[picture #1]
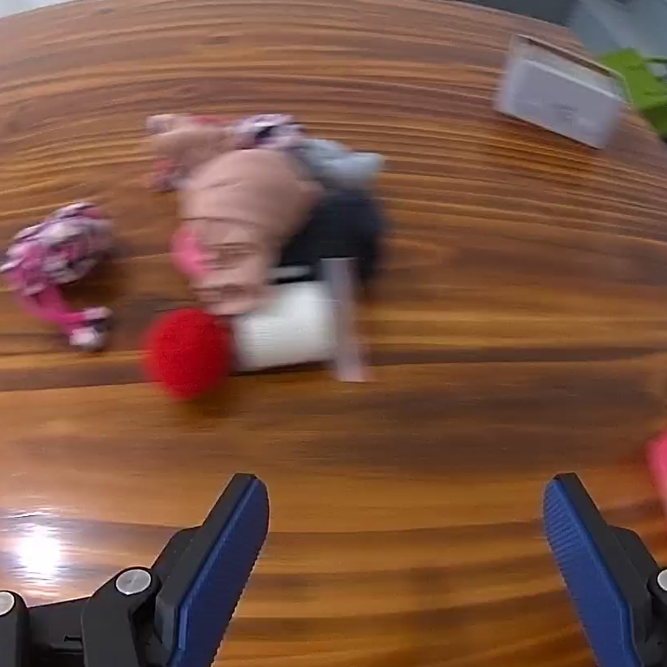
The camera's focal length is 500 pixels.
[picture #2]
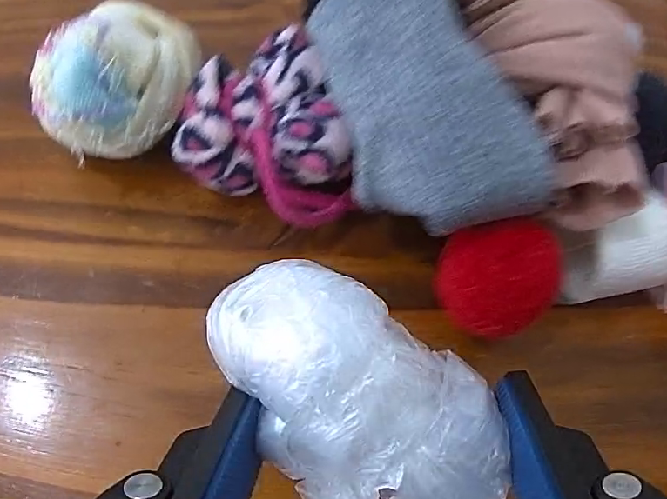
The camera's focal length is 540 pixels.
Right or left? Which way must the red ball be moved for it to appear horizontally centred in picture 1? right
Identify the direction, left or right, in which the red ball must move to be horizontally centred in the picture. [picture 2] left
